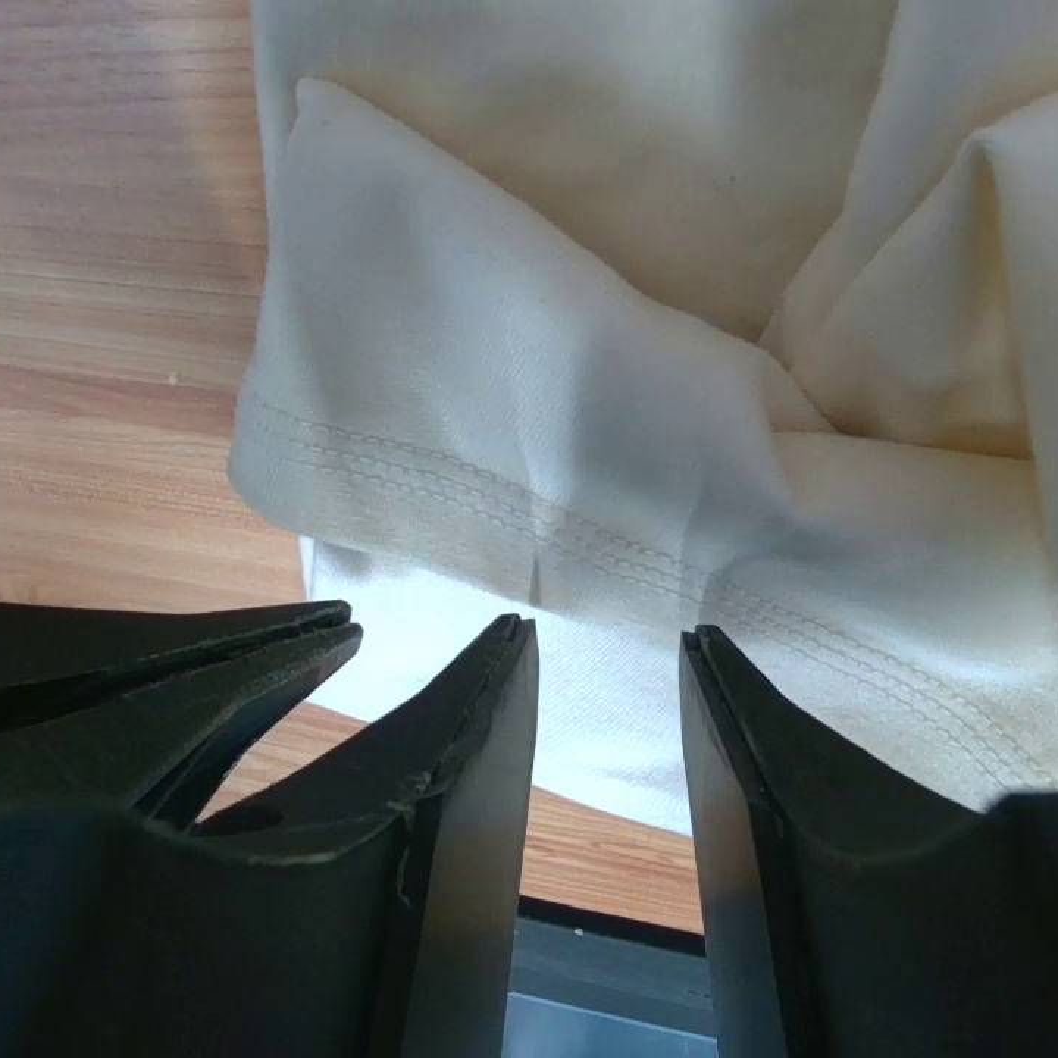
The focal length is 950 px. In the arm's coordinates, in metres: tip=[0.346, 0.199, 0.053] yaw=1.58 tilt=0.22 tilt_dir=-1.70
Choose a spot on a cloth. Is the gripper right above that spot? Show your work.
Cloth: pixel (948, 340)
Spot straight below the gripper: (608, 612)
Gap right in the picture ~ 0.040 m
Gap up in the picture ~ 0.052 m
Picture right, in the arm's axes = (cos(yaw), sin(yaw)) = (cos(1.58), sin(1.58)) = (-0.009, 1.000)
Picture up, in the arm's axes = (-sin(yaw), cos(yaw)) = (-1.000, -0.009)
Move = gap right * picture right + gap up * picture up = 0.040 * (-0.009, 1.000) + 0.052 * (-1.000, -0.009) = (-0.052, 0.040) m
Target = tip + move = (0.346, 0.199) + (-0.052, 0.040) = (0.294, 0.239) m
Length of the move = sqrt((-0.052)**2 + 0.040**2) = 0.066 m
Lined up (within 0.02 m)? 0.066 >= 0.02, so no
